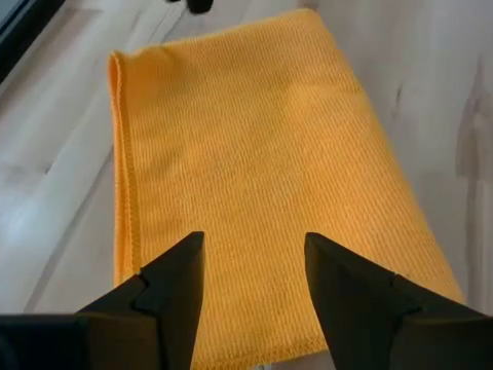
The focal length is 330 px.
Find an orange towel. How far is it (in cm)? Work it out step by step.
Pixel: (255, 162)
Edges: (116, 238), (386, 140)
Apparent size = √((386 - 116)² + (238 - 140)²) = 287 px
Physical size ≈ 14.6 cm
Distance from the camera = focal length × physical size / apparent size = 330 × 14.6 / 287 = 16.8 cm
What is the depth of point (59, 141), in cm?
23.7
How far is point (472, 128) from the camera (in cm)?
18.3
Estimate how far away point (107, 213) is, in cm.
20.2
